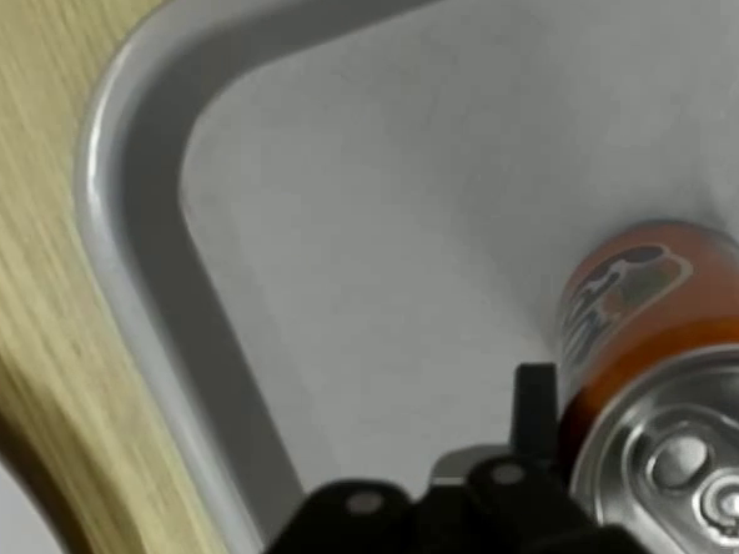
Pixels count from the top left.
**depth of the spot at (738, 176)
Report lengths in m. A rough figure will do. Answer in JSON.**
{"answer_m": 0.23}

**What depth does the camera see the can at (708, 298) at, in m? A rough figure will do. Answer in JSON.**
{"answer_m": 0.16}

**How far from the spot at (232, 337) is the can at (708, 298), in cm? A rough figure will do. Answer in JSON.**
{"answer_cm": 14}

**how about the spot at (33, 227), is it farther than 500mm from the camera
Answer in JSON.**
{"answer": false}

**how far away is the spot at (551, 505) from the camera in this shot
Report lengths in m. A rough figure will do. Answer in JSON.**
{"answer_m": 0.11}

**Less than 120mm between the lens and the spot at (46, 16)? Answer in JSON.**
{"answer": false}

